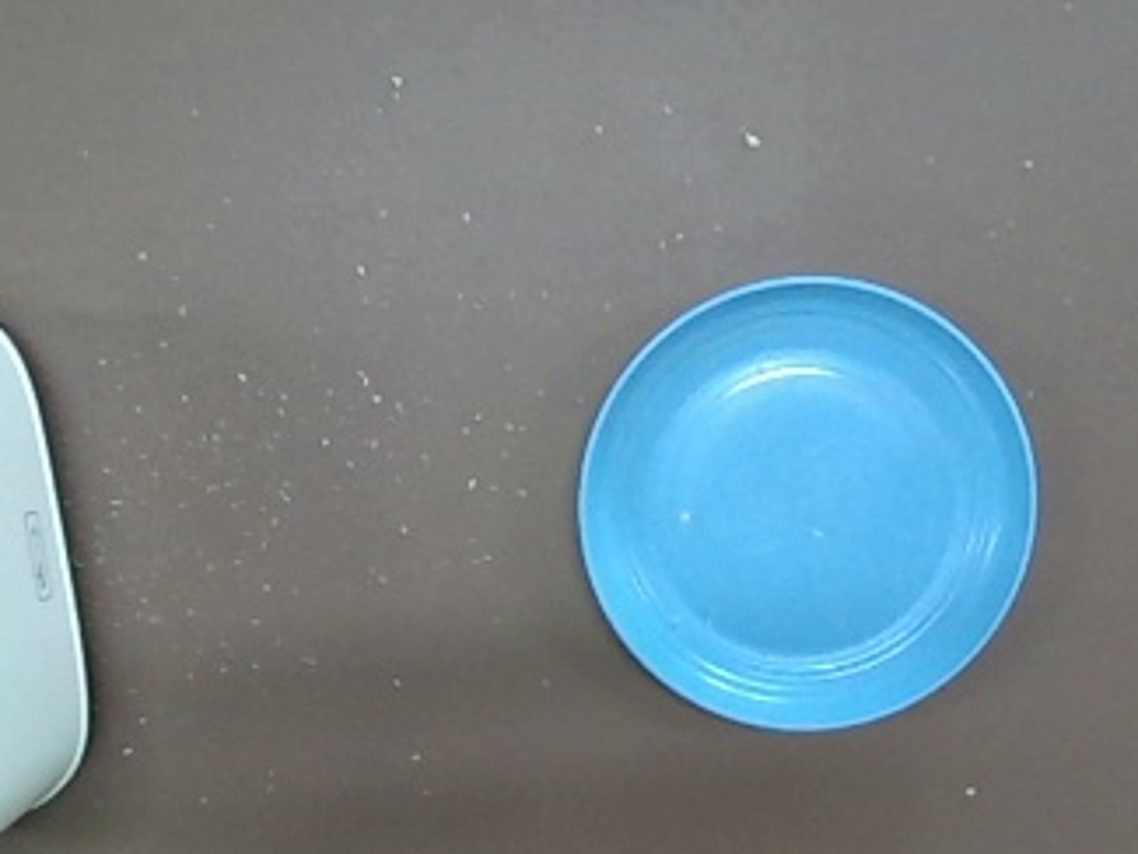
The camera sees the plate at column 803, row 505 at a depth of 23.7 inches.
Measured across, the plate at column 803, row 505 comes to 7.8 inches.
